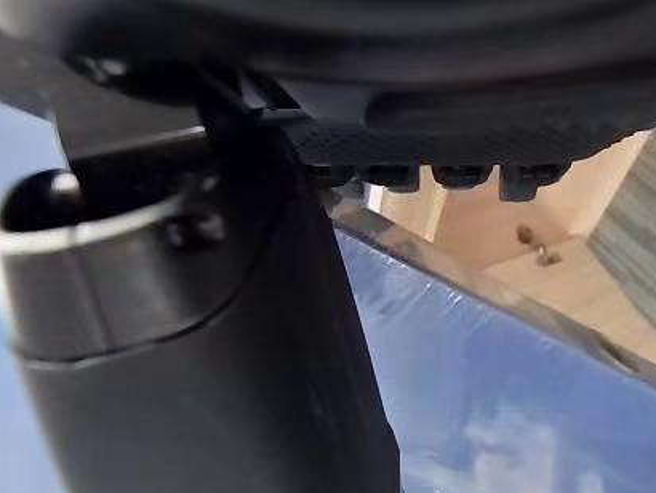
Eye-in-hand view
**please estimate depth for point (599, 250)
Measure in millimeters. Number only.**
950

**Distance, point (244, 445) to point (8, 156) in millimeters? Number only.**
98

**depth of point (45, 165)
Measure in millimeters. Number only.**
114

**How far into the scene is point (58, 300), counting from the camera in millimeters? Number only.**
45

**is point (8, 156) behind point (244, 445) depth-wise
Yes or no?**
Yes

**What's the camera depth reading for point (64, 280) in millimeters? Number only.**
45

